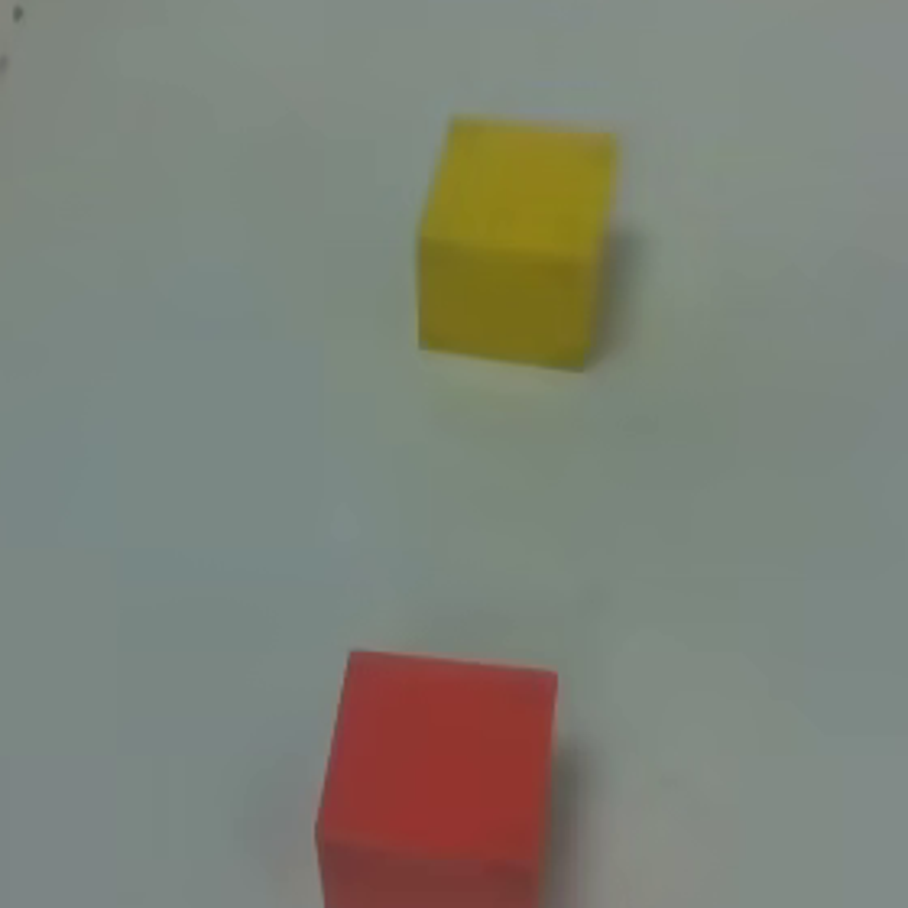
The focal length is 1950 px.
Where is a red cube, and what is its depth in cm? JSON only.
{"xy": [442, 799], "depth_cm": 35.6}
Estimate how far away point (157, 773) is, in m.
0.40
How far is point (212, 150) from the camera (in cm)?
52.0
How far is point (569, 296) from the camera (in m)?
0.45
